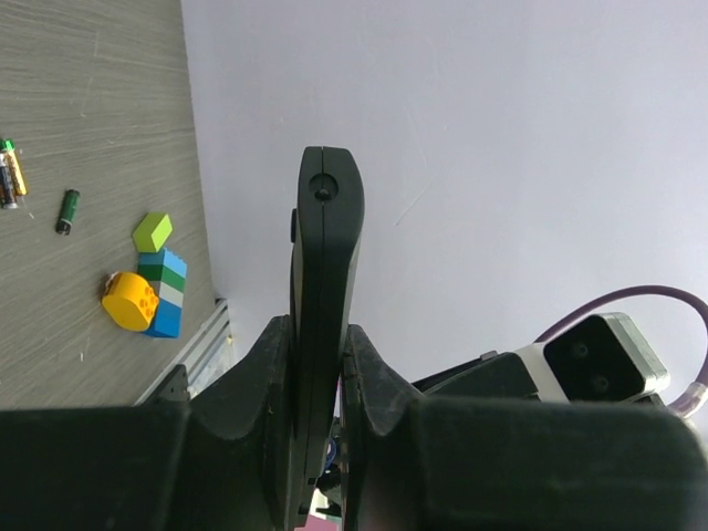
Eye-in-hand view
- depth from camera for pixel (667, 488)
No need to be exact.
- 3cm
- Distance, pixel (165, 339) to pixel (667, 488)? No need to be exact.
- 65cm
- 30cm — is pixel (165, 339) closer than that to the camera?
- No
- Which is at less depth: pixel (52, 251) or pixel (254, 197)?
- Pixel (52, 251)
